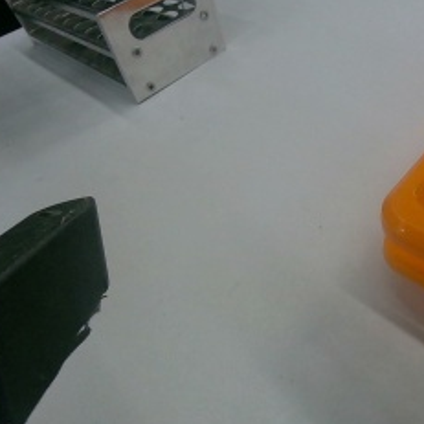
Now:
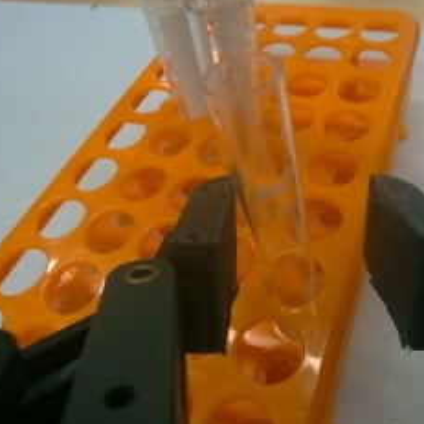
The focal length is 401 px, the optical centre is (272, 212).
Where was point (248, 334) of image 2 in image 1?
out of view
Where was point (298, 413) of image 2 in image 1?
out of view
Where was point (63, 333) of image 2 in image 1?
on the gripper
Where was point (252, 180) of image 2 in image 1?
out of view
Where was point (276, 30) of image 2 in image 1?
out of view
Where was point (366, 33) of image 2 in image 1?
out of view
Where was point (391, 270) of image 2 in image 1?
on the gripper
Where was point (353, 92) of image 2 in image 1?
out of view
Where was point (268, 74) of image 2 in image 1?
out of view
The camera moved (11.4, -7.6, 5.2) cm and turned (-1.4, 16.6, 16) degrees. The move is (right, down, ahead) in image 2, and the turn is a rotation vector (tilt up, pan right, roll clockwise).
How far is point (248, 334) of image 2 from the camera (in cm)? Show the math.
In image 1: out of view, so can't triangulate
Depth by eye ≈ 11.2 cm
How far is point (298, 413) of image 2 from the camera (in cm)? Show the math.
In image 1: out of view, so can't triangulate
Depth by eye ≈ 9.8 cm
